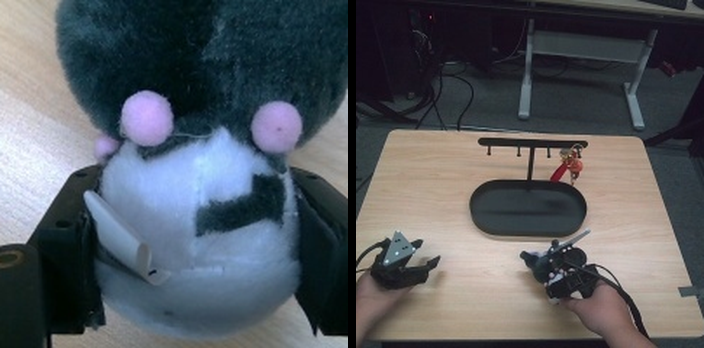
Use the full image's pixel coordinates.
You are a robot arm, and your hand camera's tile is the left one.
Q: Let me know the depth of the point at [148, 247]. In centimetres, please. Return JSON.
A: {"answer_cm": 7.5}
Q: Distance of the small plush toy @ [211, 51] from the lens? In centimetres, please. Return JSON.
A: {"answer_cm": 6.9}
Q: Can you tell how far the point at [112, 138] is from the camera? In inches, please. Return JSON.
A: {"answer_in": 3.3}
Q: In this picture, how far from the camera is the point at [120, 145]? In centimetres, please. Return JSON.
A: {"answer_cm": 8.4}
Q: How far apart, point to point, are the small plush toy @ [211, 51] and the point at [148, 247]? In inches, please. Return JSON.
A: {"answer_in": 1.5}
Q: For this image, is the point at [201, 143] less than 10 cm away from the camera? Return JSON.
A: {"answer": true}
